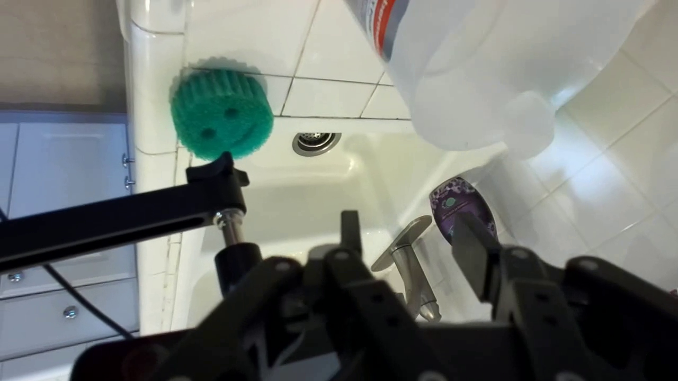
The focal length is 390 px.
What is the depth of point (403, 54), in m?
0.208
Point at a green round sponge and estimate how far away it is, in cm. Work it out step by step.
Position in the image: (222, 115)
Edges: (172, 117), (271, 111)
Span in pixels = sqrt((271 - 172)^2 + (117 - 111)^2) = 99 px
True span: about 9.5 cm
Distance = focal length * true span / span in pixels = 390 * 9.5 / 99 = 37.4 cm
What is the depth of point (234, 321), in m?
0.094
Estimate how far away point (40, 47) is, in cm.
126.9
